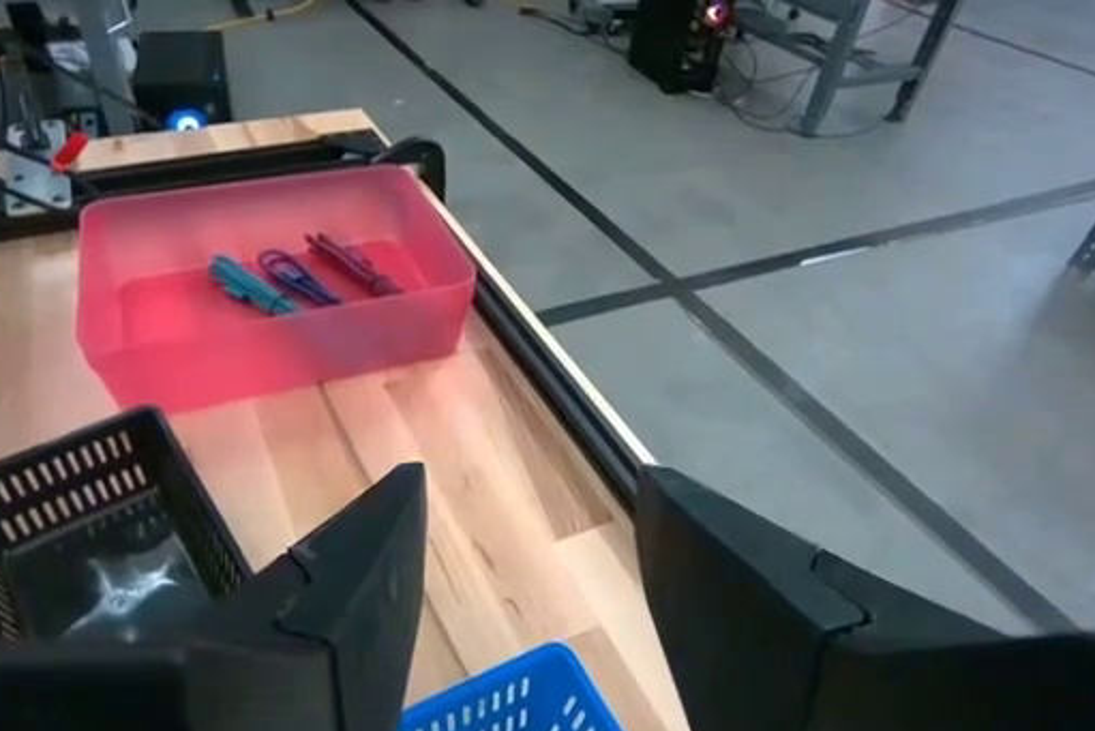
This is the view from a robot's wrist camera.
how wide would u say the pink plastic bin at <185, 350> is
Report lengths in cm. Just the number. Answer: 25.7
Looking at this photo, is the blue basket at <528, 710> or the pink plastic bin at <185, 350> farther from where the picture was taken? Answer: pink plastic bin
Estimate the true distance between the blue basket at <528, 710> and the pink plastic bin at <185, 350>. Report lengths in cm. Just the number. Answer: 28.2
